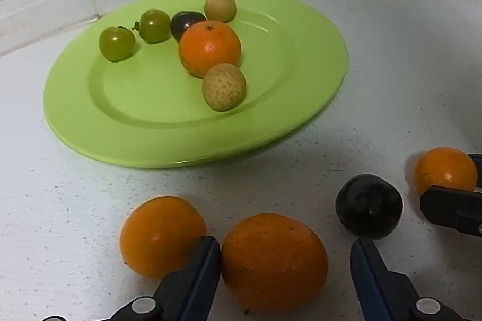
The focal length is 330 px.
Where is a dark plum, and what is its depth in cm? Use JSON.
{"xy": [369, 207], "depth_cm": 13.2}
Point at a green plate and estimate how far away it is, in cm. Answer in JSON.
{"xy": [289, 98], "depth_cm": 18.4}
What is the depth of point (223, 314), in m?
0.121
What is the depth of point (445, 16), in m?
0.324
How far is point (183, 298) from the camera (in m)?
0.081
